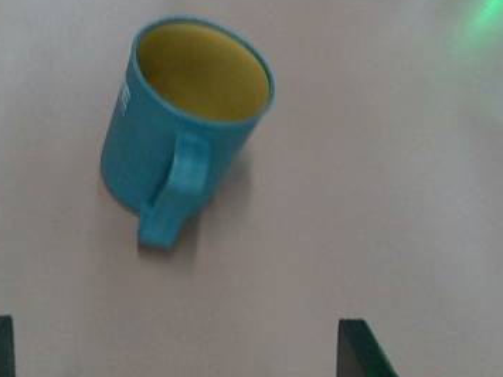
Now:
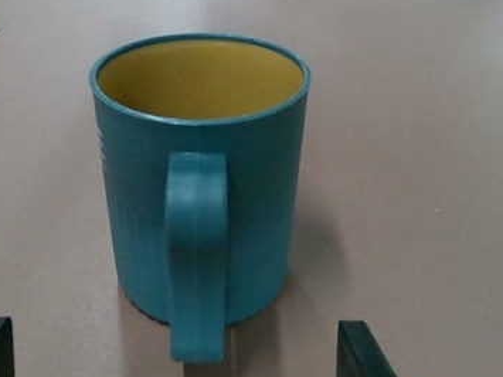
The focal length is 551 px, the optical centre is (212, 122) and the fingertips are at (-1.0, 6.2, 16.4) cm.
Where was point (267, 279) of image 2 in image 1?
[201, 200]
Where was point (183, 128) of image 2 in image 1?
[191, 123]
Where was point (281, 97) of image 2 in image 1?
[251, 107]
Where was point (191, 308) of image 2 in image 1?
[163, 218]
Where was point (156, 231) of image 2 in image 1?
[147, 167]
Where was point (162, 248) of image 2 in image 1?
[150, 177]
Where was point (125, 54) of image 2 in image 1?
[154, 30]
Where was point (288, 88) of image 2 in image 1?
[257, 99]
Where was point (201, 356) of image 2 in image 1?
[157, 243]
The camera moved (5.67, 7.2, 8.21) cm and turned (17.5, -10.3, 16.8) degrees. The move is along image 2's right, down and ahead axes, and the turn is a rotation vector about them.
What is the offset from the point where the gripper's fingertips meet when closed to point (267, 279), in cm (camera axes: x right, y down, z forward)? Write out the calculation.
Same point in image 1: (201, 200)
Lens distortion: small
Without the rotation = (201, 200) rotated by (-17.5, 10.3, -16.8) degrees = (357, 371)
Disparity in y = 371 - 279 = 92 px
Pixels from centre = 371 - 122 = 249 px
Depth = (focal length · move down - pixels from centre · move ahead) / disparity = (551 · 7.2 - 249 · 8.21) / 92 = (3967.2 - 2044.29) / 92 = 1922.91 / 92 = 20.9 cm
Right of the camera = (x - centre x) · depth / focal length = (267 - 212) · 20.9 / 551 = 2.1 cm
Down from the camera = (y - centre y) · depth / focal length = (279 - 122) · 20.9 / 551 = 6.0 cm
From the fingertips = (right, down, depth) - fingertips = (2.1, 6.0, 20.9) - (-1.0, 6.2, 16.4) = (3.1, -0.2, 4.5) cm
Would the fingertips close on that exact spot? no
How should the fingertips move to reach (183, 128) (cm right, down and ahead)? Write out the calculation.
Same point in image 1: (191, 123)
Lens distortion: small
Without the rotation = (191, 123) rotated by (-17.5, 10.3, -16.8) degrees = (318, 287)
Disparity in y = 287 - 128 = 159 px
Pixels from centre = 287 - 122 = 165 px
Depth = (focal length · move down - pixels from centre · move ahead) / disparity = (551 · 7.2 - 165 · 8.21) / 159 = (3967.2 - 1354.65) / 159 = 2612.55 / 159 = 16.4 cm
Right of the camera = (x - centre x) · depth / focal length = (183 - 212) · 16.4 / 551 = -0.9 cm
Down from the camera = (y - centre y) · depth / focal length = (128 - 122) · 16.4 / 551 = 0.2 cm
From the fingertips = (right, down, depth) - fingertips = (-0.9, 0.2, 16.4) - (-1.0, 6.2, 16.4) = (0.1, -6.0, 0.0) cm
Would the fingertips close on that exact spot? no
